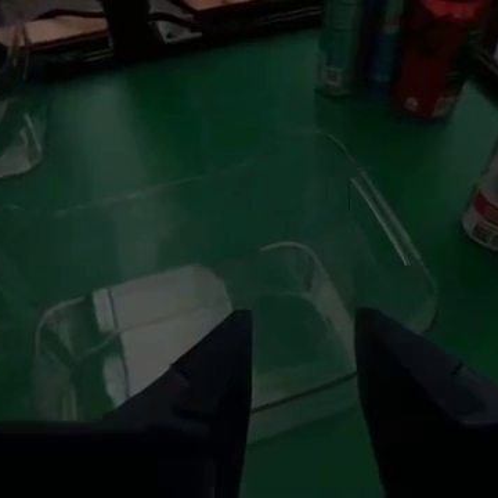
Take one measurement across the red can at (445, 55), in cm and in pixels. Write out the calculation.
True size ≈ 6.3 cm
Edges: (403, 43), (470, 63)
Size in the image = √((470 − 403)² + (63 − 43)²) = 70 px
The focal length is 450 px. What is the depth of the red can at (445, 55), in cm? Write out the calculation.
Distance from the camera = focal length × true size / size in the image = 450 × 6.3 / 70 = 40.5 cm
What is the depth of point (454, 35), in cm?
38.7
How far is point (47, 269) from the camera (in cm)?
33.6
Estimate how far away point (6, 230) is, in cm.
29.4
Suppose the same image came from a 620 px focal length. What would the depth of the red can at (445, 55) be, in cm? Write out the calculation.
Distance from the camera = focal length × true size / size in the image = 620 × 6.3 / 70 = 55.8 cm
